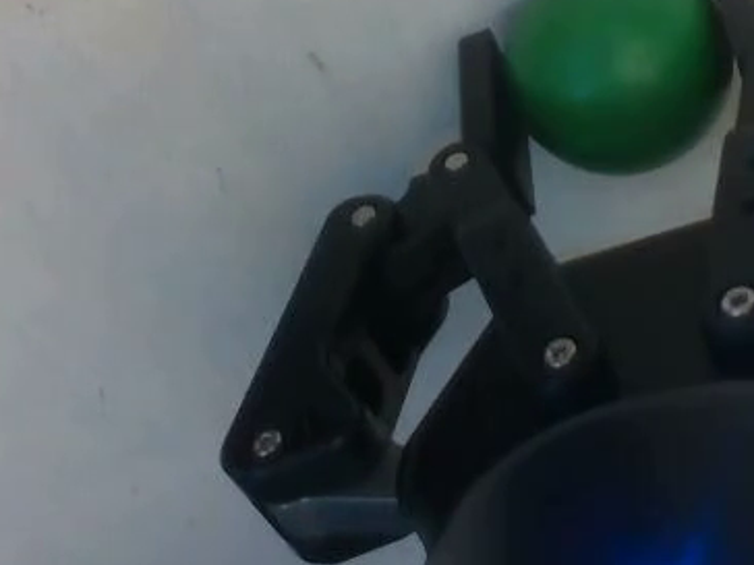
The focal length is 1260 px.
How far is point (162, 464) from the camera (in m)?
0.333
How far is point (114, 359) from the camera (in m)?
0.310
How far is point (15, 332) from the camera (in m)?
0.304
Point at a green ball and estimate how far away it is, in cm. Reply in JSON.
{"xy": [612, 61], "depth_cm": 22.2}
